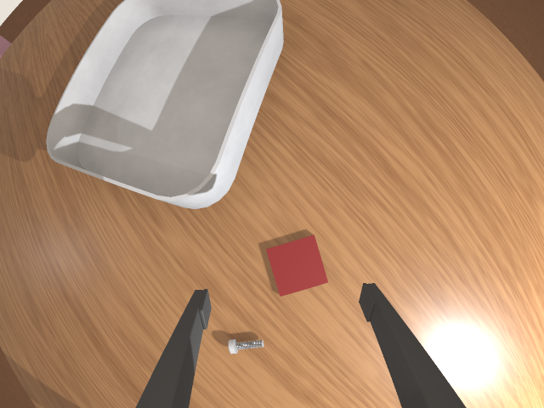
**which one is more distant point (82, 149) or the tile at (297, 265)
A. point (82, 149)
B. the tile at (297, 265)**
A.

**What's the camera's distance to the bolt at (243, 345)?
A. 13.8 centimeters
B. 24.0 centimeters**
B.

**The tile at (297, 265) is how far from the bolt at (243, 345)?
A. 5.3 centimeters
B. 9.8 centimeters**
B.

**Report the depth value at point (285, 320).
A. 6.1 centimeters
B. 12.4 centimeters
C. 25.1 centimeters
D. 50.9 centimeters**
C.

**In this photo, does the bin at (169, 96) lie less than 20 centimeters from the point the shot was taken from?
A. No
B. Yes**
A.

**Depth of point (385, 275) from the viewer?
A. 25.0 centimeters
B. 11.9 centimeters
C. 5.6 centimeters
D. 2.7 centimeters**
A.

